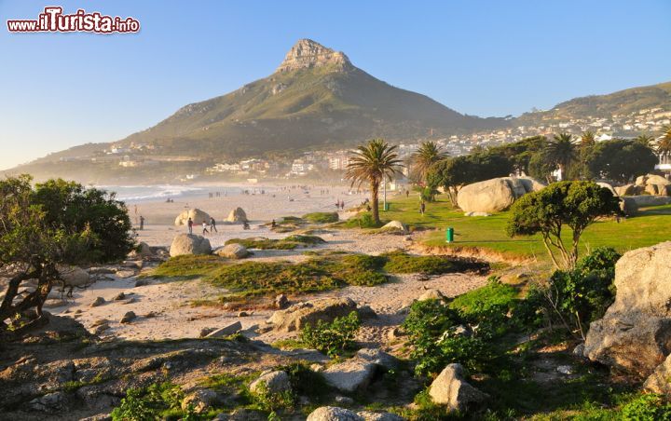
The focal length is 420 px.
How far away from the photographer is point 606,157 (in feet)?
231

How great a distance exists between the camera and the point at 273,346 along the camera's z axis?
14.9m

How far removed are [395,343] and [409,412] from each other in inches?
258

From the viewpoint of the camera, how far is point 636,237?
85.7 feet

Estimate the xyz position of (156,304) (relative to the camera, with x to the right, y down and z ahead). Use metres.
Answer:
(-10.03, 5.24, 23.64)

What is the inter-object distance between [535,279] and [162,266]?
2686 centimetres

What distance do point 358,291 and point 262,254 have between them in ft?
46.5

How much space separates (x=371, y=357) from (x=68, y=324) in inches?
398

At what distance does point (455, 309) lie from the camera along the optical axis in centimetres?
1456

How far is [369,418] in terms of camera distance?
7.89 meters

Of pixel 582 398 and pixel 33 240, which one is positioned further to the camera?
pixel 33 240

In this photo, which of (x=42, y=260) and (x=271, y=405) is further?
(x=42, y=260)

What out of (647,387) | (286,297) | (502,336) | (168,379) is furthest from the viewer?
(286,297)

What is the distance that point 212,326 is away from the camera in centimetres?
1906

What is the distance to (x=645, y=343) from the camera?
9.28 m

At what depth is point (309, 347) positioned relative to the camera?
45.6 feet

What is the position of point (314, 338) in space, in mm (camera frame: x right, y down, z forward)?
(-688, 4207, 13875)

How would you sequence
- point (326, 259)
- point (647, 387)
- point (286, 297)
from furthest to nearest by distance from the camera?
point (326, 259) → point (286, 297) → point (647, 387)

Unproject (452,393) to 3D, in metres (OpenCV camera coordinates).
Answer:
(2.44, 3.82, 8.82)

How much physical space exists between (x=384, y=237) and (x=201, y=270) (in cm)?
1888

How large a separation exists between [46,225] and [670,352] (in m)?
15.6

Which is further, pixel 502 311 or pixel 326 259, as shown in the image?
pixel 326 259

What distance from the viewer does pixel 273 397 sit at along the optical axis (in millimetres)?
9250
